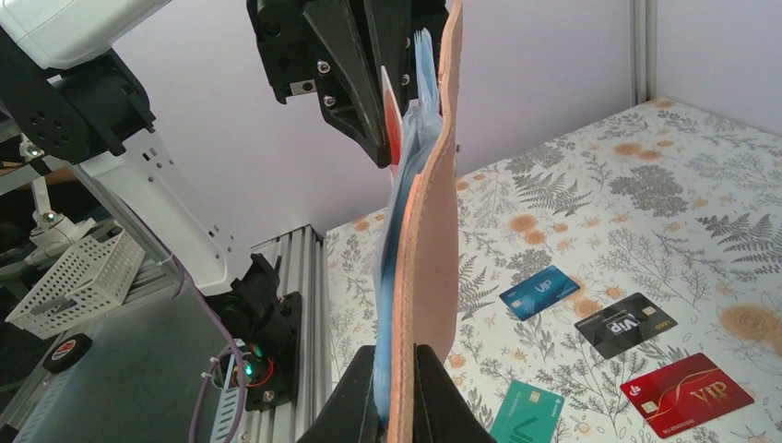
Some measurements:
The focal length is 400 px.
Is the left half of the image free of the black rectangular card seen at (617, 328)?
yes
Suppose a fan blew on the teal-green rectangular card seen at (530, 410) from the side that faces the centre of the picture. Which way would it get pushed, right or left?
right
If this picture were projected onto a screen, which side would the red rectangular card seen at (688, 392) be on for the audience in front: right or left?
right
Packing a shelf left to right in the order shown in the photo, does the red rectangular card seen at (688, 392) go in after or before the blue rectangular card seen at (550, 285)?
after
